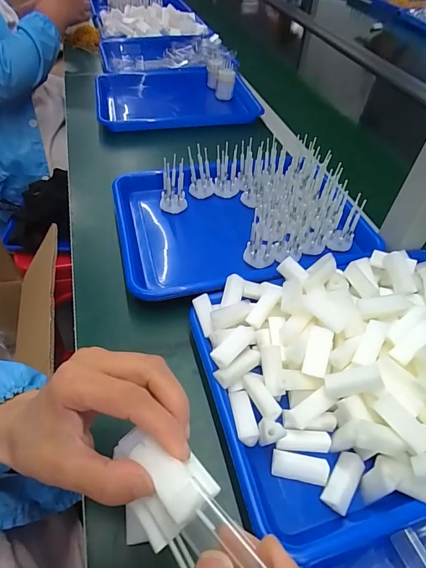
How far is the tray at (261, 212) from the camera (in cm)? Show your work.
Edges: (119, 247), (361, 197)
Physical size ~ 33.4 cm
Size in the image = sqrt((361 - 119)**2 + (247 - 197)**2) = 247 px
Focal length ~ 350 px
Distance from the camera = focal length * physical size / size in the image = 350 * 33.4 / 247 = 47.3 cm
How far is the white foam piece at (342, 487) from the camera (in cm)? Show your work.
Edges: (357, 454), (331, 508)
Physical size ~ 4.9 cm
Size in the image = sqrt((357 - 331)**2 + (508 - 454)**2) = 60 px
Distance from the camera = focal length * physical size / size in the image = 350 * 4.9 / 60 = 28.6 cm
